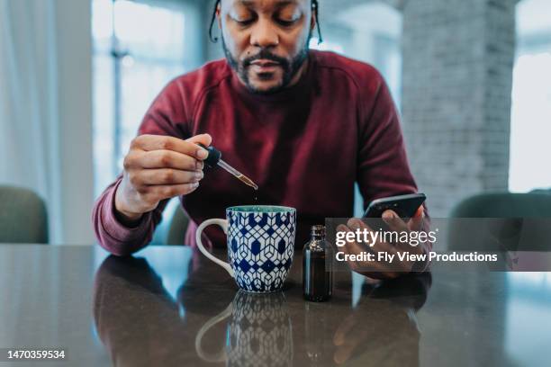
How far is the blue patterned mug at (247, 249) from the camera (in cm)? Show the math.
Edge pixels: (195, 241), (294, 241)
True size ≈ 13.6 cm
Apparent size = 294 − 195 = 99 px
Focal length ≈ 450 px
Depth = focal length × true size / apparent size = 450 × 13.6 / 99 = 61.8 cm
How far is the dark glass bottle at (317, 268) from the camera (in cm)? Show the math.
Edge pixels: (317, 225), (317, 302)
True size ≈ 10.5 cm
Apparent size = 302 − 225 = 77 px
Depth = focal length × true size / apparent size = 450 × 10.5 / 77 = 61.4 cm
